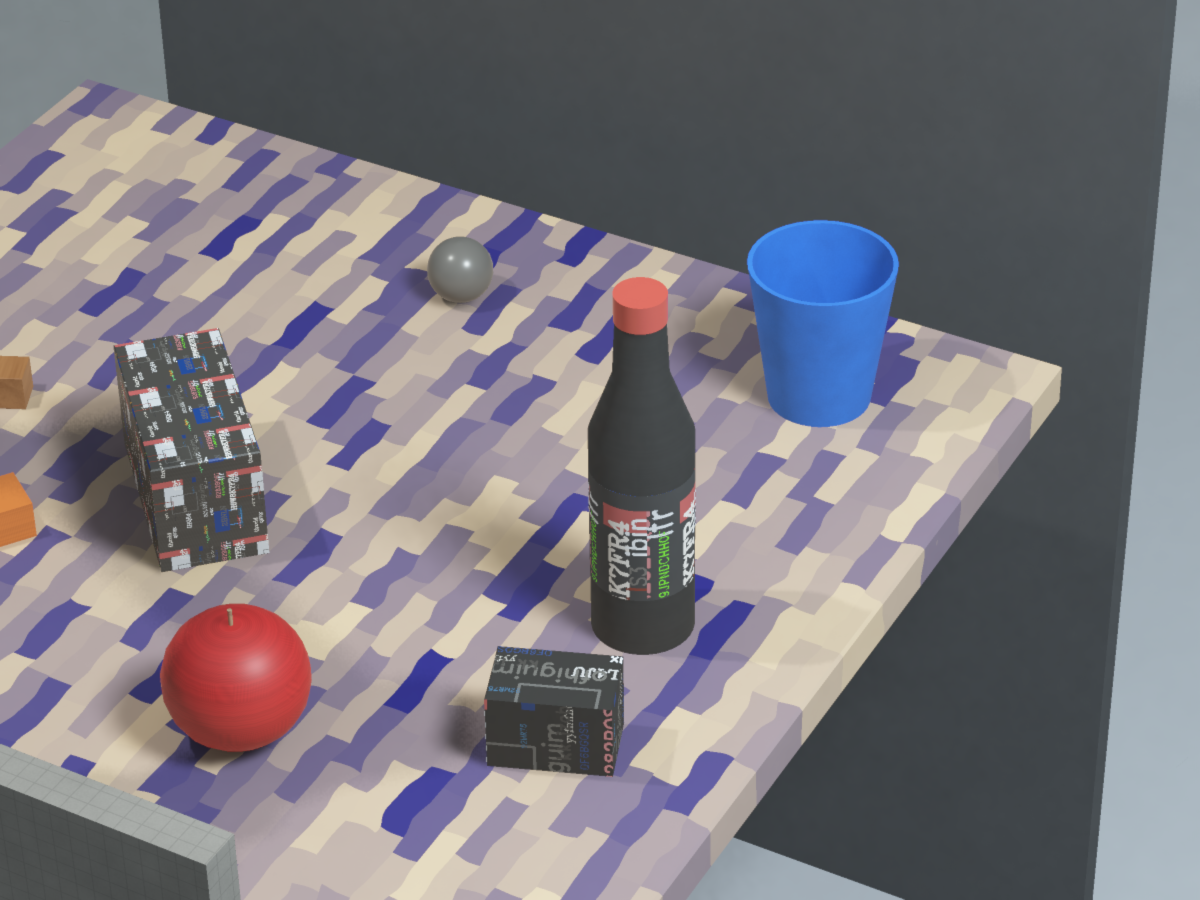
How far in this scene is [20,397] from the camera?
7.504 feet

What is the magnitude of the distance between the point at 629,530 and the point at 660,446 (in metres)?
0.058

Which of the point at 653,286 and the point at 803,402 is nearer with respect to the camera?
the point at 653,286

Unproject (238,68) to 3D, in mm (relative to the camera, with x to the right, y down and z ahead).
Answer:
(-263, -278, 2679)

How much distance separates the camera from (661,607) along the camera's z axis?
6.822 ft

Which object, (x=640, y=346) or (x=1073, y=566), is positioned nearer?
(x=640, y=346)

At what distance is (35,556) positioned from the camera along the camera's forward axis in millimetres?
2177

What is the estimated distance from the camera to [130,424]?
86.37 inches

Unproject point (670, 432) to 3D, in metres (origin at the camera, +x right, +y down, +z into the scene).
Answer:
(0.039, -0.010, 2.015)

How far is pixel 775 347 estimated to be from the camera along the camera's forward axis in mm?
2237

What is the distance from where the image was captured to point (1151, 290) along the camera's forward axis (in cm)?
345.8

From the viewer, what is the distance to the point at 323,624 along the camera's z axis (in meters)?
2.124

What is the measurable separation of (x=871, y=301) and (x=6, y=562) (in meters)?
0.538

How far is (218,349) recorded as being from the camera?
2211mm

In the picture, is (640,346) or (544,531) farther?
(544,531)

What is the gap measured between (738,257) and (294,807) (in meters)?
0.685

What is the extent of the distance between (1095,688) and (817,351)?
0.492 meters
